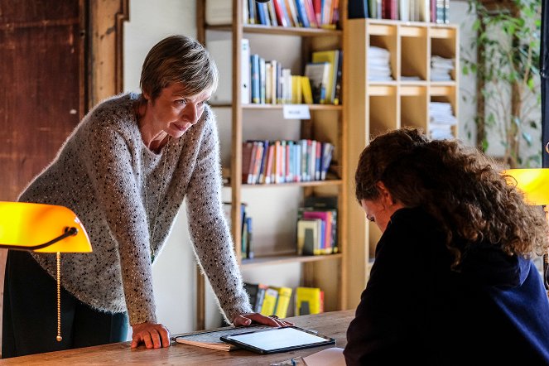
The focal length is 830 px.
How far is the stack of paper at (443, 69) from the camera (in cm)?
501.6
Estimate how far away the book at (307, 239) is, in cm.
473.4
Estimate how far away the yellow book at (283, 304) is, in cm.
465.2
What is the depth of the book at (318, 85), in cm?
470.7
